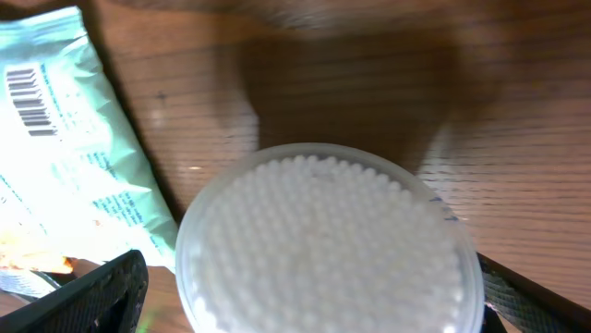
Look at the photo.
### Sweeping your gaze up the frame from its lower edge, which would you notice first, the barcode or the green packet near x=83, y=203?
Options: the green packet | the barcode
the green packet

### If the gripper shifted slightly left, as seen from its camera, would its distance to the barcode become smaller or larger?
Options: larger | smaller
smaller

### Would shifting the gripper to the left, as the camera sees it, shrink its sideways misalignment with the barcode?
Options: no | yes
yes

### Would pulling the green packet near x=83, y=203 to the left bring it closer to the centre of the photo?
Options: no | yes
no

